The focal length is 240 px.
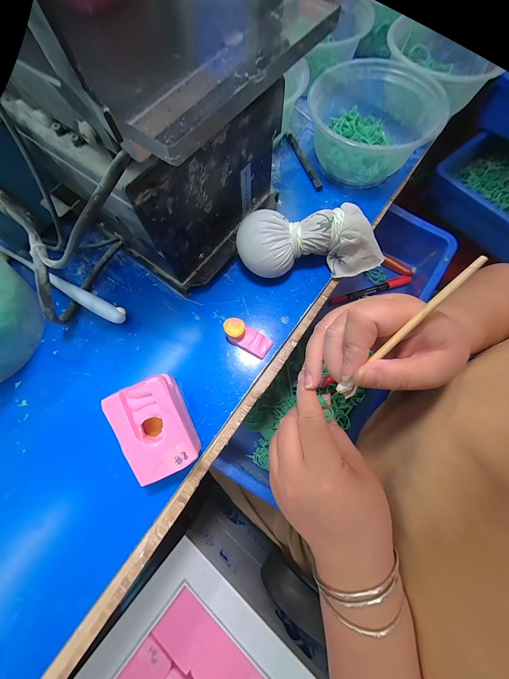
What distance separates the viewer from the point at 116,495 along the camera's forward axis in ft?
0.635

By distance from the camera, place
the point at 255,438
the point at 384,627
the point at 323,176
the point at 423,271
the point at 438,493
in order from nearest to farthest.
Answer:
the point at 384,627 < the point at 438,493 < the point at 323,176 < the point at 255,438 < the point at 423,271

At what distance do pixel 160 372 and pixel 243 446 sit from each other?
0.179 meters

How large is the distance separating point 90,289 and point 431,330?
0.303 metres

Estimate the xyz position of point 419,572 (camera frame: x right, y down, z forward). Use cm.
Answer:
(11.3, 16.0, 16.3)

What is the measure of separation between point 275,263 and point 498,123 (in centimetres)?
52.9

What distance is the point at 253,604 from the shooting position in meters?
0.299

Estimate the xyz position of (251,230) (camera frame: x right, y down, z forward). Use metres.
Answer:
(-0.003, -0.097, 0.210)

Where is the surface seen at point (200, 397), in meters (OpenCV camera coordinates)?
(-0.049, 0.053, 0.217)

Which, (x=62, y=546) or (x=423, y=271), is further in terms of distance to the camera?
(x=423, y=271)

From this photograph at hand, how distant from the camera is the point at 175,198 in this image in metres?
0.160

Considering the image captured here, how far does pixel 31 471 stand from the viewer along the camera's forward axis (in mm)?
200

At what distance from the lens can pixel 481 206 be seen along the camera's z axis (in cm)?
43.1

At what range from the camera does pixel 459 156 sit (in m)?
0.459

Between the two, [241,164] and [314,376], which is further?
[241,164]

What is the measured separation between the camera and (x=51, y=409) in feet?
0.707

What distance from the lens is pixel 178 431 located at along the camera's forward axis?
17.5 cm

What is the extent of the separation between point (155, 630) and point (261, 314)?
1.376 feet

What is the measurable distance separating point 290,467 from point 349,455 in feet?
0.150

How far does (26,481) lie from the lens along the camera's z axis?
0.197 metres

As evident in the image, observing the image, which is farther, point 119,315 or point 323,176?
point 323,176

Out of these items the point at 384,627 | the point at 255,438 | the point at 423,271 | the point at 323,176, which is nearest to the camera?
the point at 384,627

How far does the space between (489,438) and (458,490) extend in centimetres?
4.3
